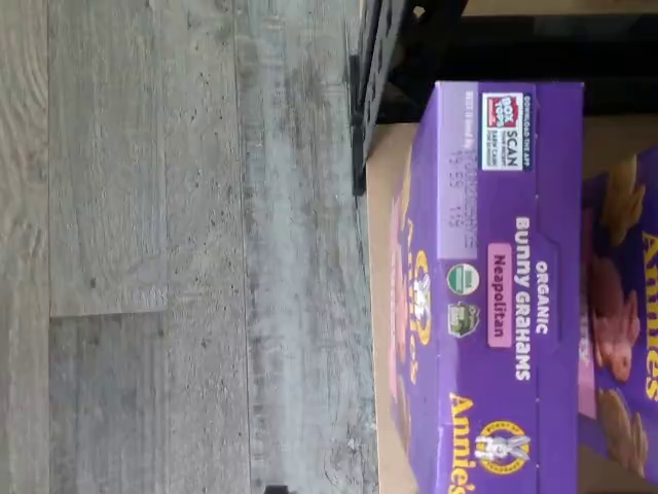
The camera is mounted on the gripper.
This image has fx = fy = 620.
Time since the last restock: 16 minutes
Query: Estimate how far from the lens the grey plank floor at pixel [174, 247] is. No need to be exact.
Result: 46 centimetres.
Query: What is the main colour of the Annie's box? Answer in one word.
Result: Purple
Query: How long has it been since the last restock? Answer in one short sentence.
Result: It has been 16 minutes since the last restock.
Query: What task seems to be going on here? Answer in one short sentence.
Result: The gripper seems to be handling or approaching packaged snacks on a shelf.
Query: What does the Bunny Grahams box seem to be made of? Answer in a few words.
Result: Thin printed cardboard
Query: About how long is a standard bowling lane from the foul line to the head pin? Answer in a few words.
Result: About 18 metres (60 feet)
